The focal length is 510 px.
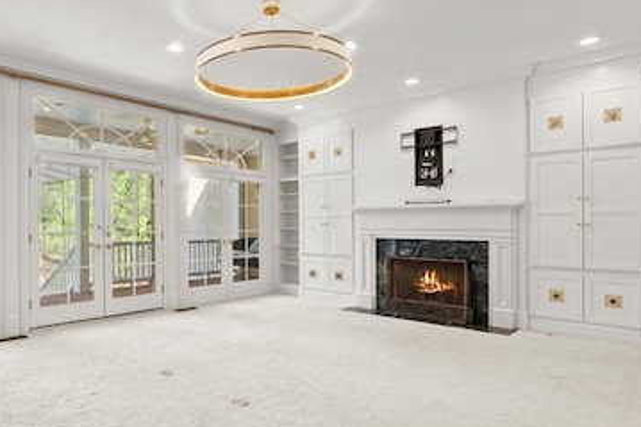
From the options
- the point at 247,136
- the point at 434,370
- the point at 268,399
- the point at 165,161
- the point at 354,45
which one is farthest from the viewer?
the point at 247,136

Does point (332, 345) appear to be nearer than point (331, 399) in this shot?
No

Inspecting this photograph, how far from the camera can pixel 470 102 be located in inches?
248

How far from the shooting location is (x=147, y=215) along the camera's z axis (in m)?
6.19

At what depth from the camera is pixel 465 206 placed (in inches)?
241

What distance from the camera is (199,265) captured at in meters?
6.93

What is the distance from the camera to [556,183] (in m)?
5.80

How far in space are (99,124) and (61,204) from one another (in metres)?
1.07

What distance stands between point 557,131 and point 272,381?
405 centimetres

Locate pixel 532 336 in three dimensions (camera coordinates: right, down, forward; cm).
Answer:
(203, 122, 557)

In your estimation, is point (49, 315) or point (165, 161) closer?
point (49, 315)

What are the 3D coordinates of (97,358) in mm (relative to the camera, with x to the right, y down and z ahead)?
(-1865, 1213, 3997)

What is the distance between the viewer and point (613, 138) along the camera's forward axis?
5545mm

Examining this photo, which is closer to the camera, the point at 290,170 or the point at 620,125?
the point at 620,125

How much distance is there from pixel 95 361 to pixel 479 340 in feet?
11.7

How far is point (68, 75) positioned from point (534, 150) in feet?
16.7

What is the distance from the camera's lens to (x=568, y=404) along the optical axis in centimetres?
356

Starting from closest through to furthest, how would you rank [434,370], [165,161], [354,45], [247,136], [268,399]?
[268,399]
[434,370]
[354,45]
[165,161]
[247,136]

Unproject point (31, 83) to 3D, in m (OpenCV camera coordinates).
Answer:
(-3.03, -1.37, 4.85)

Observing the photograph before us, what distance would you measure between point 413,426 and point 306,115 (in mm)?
5340

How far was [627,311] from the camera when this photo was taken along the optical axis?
216 inches

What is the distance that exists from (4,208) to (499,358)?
4752 millimetres

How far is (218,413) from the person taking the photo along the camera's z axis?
118 inches
